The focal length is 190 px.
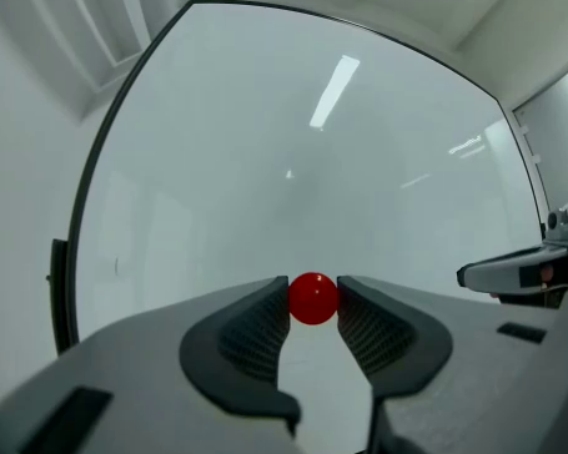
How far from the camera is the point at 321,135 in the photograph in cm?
24.2

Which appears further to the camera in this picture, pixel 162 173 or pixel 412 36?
pixel 412 36

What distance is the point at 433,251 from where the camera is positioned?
0.242 meters

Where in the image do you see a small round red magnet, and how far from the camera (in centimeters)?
(313, 298), 10.7 centimeters

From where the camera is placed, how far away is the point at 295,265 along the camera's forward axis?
21.9 cm

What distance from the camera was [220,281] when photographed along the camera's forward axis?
209 millimetres

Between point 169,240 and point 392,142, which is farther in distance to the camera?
point 392,142

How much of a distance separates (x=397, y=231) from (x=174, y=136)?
0.333 m

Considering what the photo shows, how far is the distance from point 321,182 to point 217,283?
0.171m

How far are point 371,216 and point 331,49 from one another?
352mm

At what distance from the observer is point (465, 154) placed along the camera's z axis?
28.2cm

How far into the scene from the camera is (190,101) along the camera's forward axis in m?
0.226

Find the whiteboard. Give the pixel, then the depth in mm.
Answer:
[291, 159], 233 mm

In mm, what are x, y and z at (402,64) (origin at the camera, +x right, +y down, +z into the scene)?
(285, -393, 296)

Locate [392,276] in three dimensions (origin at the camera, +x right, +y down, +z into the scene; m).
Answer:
(0.142, 0.071, 0.230)

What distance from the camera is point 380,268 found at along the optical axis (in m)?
0.229

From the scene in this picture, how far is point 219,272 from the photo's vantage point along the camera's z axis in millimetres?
209

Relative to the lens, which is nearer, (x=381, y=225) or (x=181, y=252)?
(x=181, y=252)

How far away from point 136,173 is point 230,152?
0.126 m
